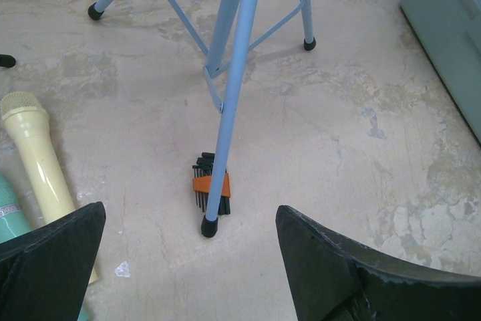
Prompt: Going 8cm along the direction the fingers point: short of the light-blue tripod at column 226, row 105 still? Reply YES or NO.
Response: YES.

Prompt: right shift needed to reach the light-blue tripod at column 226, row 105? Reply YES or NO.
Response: YES.

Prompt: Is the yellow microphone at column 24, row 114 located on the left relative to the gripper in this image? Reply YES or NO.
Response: YES.

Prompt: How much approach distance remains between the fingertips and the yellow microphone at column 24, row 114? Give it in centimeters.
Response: That'd be 17.3cm.

